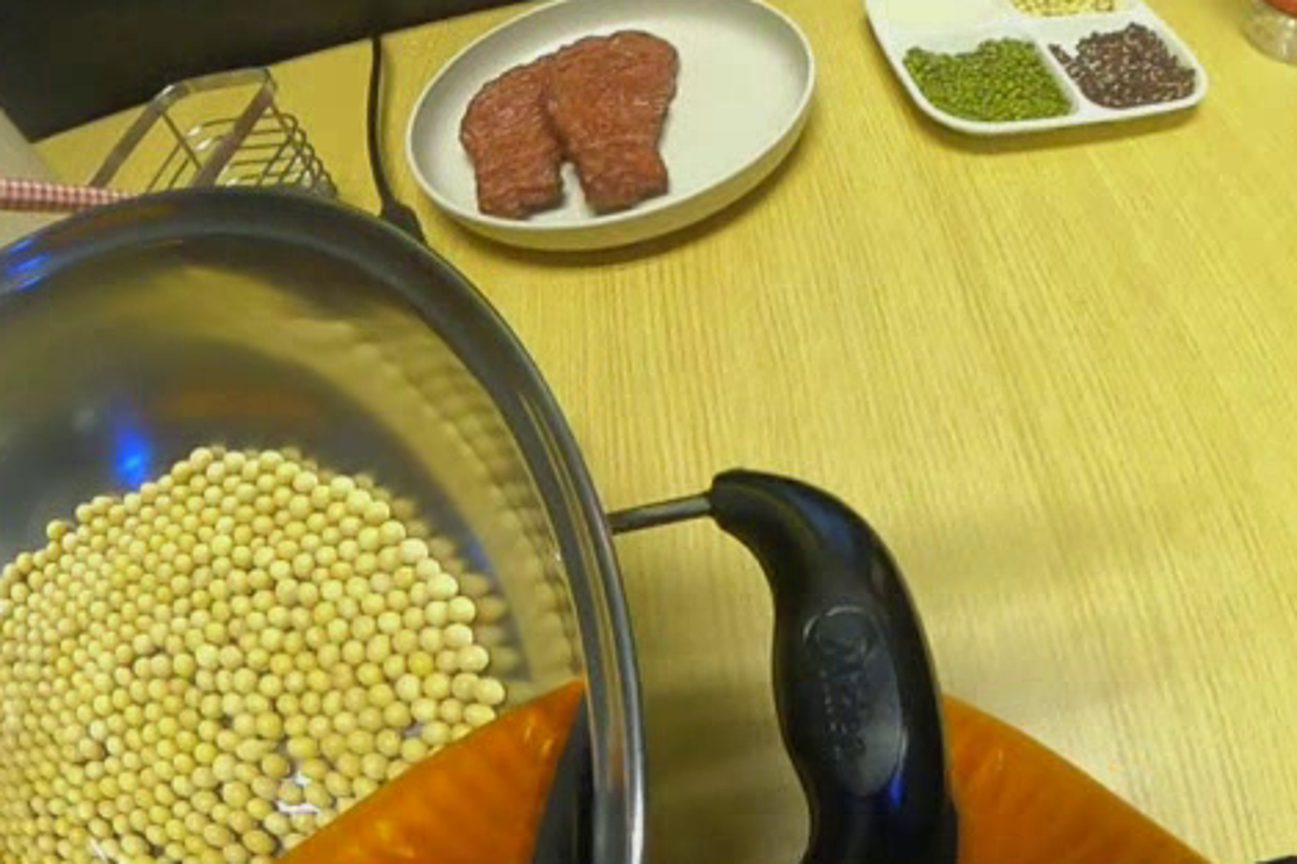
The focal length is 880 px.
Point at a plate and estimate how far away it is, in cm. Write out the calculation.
Pixel: (743, 48)
Opposite edges: (407, 158), (815, 77)
Span in the image = sqrt((815 - 407)^2 + (158 - 77)^2) = 416 px
True span ≈ 20.9 cm
Depth = focal length * true span / span in the image = 880 * 20.9 / 416 = 44.2 cm
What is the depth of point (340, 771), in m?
0.154
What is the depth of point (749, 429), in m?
0.319
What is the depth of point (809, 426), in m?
0.316
